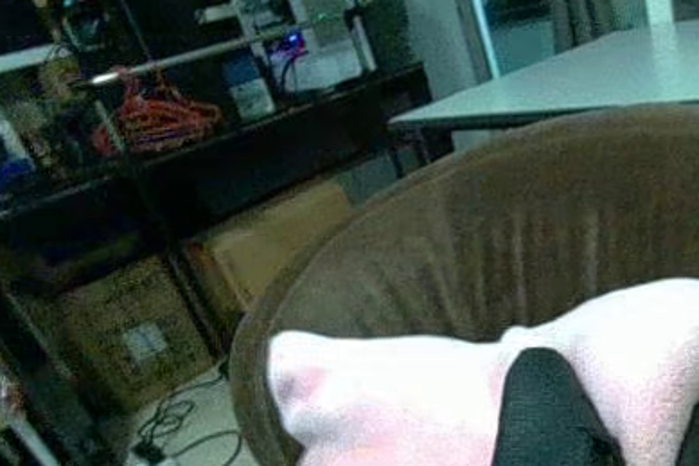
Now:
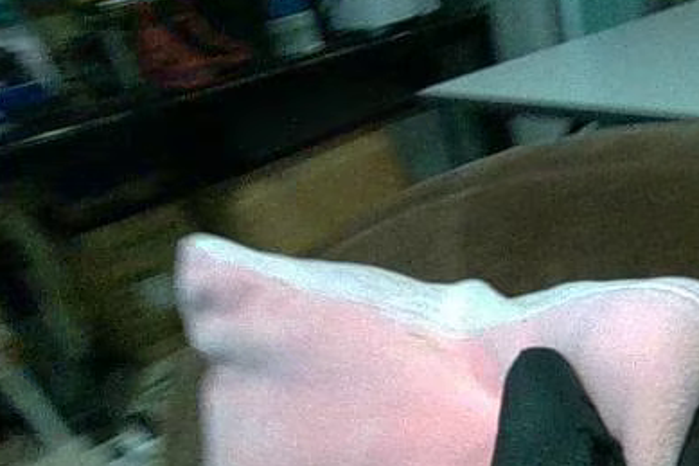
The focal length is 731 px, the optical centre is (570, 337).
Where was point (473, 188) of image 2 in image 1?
[451, 171]
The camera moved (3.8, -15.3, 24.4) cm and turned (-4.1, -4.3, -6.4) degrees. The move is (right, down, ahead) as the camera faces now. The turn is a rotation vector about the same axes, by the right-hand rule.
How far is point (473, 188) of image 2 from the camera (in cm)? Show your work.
Match in image 1: (451, 171)
Lens distortion: small
With the camera's turn undone = (451, 171) rotated by (4.1, 4.3, 6.4) degrees = (527, 107)
Shift in y = 107 - 188 = -81 px
Pixels from centre = 107 - 337 = -230 px
Depth = (focal length × move down - pixels from centre × move ahead) / shift = (731 × (-15.3) - (-230) × 24.4) / (-81) = (-11184.3 - (-5612)) / (-81) = -5572.3 / (-81) = 68.8 cm
